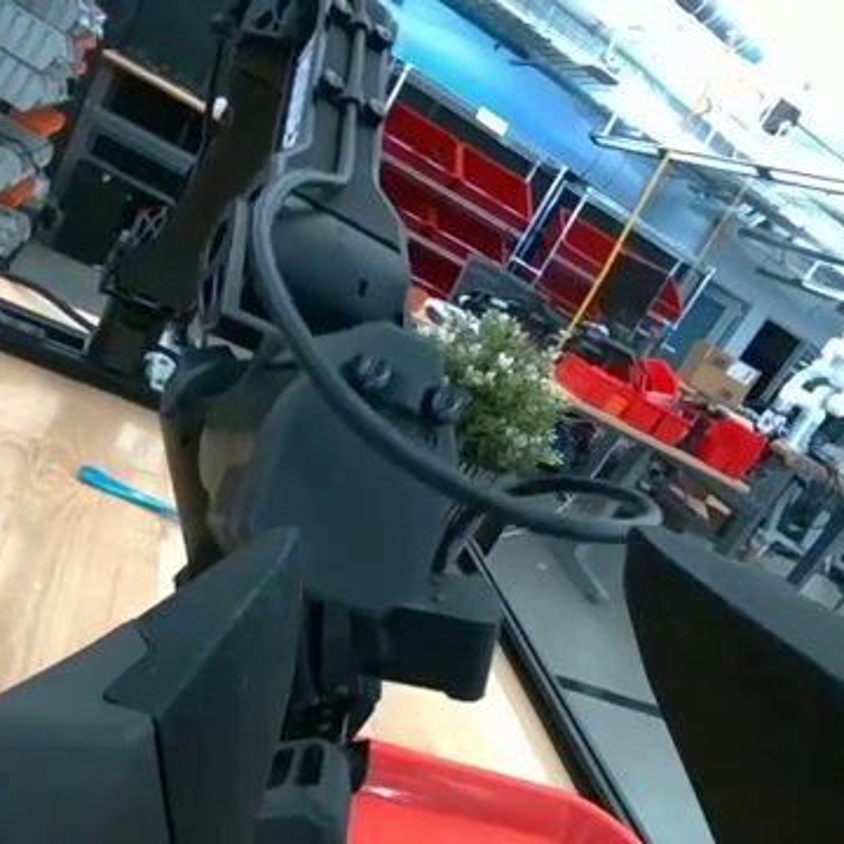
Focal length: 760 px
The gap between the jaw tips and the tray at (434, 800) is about 353 millimetres.
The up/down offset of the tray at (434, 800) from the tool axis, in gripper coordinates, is 279 millimetres down.
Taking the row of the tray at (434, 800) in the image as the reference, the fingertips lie above it.
